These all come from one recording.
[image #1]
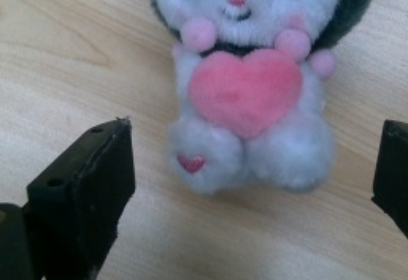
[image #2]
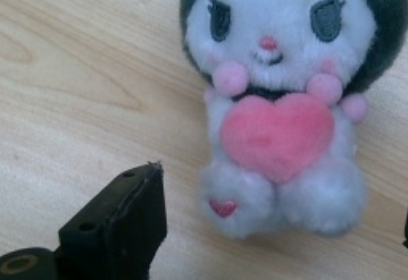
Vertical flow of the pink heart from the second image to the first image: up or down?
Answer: up
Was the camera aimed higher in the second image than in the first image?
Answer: yes
